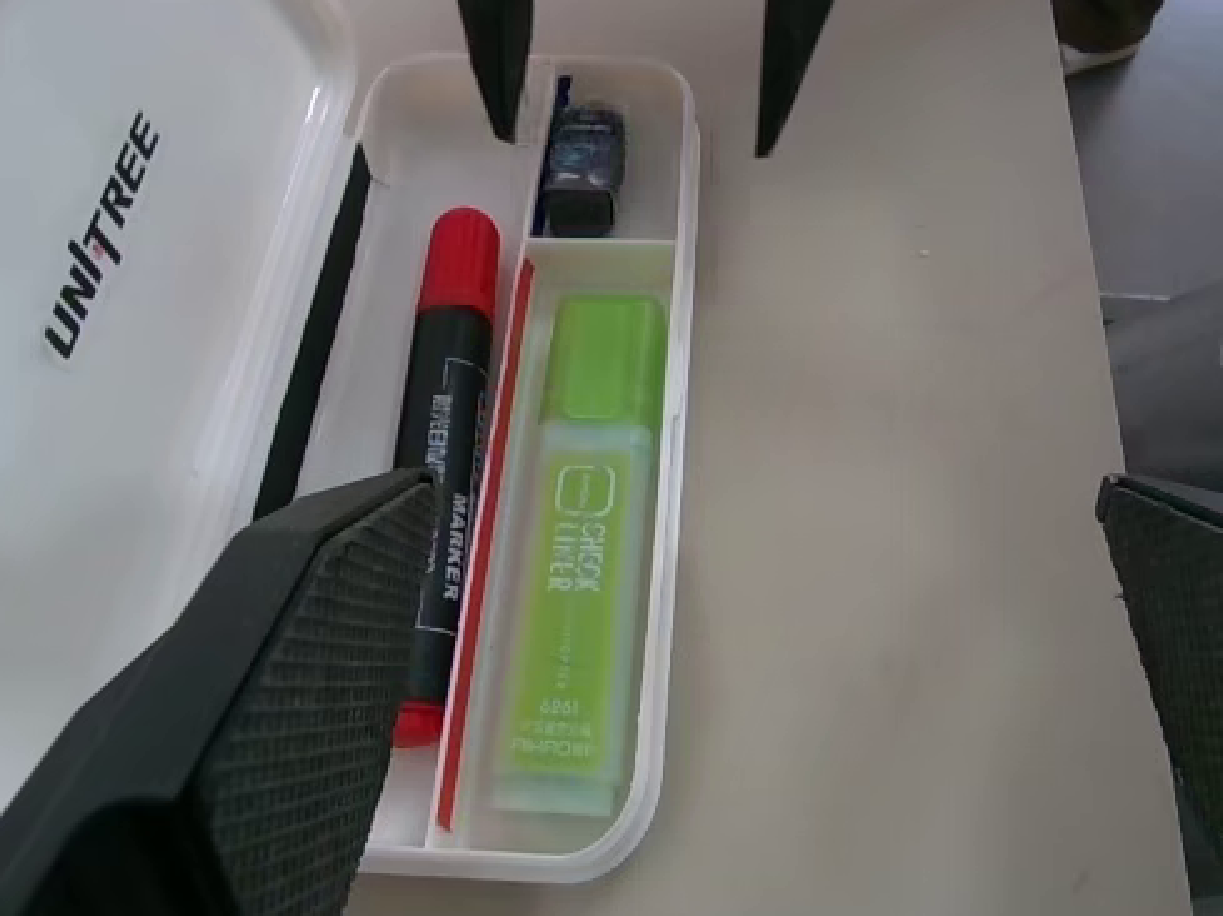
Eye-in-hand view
From this photo, how wide is the lid near [606, 351]? Give it in millimeters. Roughly is fine. Number only.
25
how far the green highlighter near [568, 712] from the lid near [606, 351]
Give it in millimeters. Roughly is fine. Number only.
76
From this photo, how wide is the green highlighter? Give it in millimeters. Roughly is fine. Number only.
24
From the image, estimate how long the green highlighter really is. Give it in millimeters. Roughly is fine. Number only.
108
